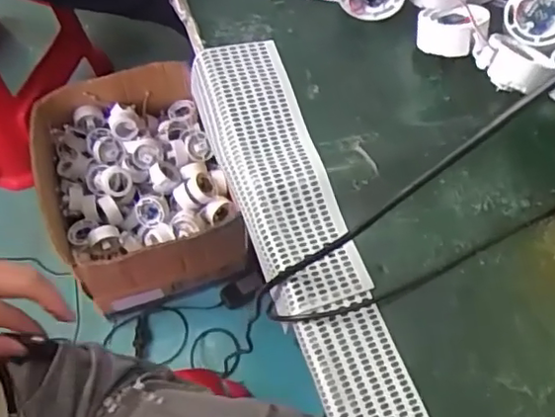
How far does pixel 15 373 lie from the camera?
0.497 m

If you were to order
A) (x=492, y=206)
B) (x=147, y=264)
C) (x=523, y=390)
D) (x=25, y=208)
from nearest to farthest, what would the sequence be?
(x=523, y=390) → (x=492, y=206) → (x=147, y=264) → (x=25, y=208)

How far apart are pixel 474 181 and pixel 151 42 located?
1.223 meters

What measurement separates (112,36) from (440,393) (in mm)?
1360

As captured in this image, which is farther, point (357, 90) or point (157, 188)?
point (157, 188)

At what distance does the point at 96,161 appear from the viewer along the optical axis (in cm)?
109.6

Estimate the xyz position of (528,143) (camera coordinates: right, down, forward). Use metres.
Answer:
(0.192, -0.049, 0.452)

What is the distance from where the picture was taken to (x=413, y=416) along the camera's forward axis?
365 mm

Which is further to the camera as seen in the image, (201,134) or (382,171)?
(201,134)

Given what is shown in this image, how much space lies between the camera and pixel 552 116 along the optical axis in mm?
466

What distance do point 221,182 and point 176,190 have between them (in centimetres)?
9.2

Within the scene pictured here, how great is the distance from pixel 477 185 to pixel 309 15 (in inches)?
7.99

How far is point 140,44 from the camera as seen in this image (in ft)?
4.962

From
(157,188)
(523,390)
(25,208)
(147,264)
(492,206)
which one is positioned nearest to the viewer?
(523,390)

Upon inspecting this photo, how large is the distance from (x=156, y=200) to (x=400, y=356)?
2.492 feet

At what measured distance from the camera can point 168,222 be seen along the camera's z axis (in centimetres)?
103.3

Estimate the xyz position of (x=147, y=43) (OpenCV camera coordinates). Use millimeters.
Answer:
(-330, -418, 1507)

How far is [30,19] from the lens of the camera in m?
1.457

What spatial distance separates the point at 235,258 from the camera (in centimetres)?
109.0

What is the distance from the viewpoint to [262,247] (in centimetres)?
46.0

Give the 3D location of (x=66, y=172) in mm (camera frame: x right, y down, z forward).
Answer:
(-394, -67, 1107)

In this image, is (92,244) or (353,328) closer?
(353,328)

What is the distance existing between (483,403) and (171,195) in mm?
804
